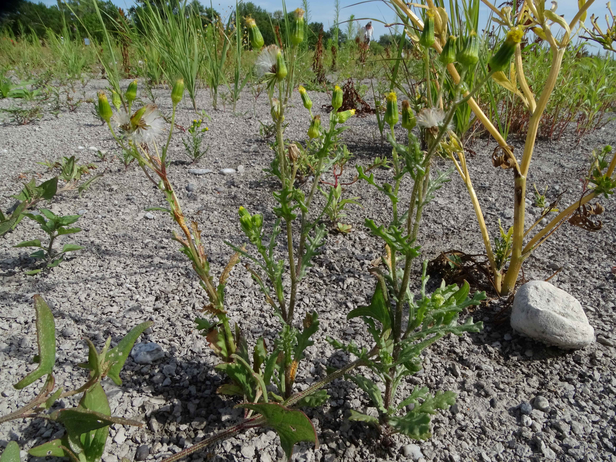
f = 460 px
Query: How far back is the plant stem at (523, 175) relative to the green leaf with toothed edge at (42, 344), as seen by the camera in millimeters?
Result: 81 millimetres
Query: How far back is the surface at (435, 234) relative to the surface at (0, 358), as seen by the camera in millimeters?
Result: 149 millimetres
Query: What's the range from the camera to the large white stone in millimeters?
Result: 290 millimetres
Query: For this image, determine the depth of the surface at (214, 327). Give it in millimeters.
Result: 265 millimetres
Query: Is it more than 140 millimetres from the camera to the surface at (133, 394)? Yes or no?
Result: yes
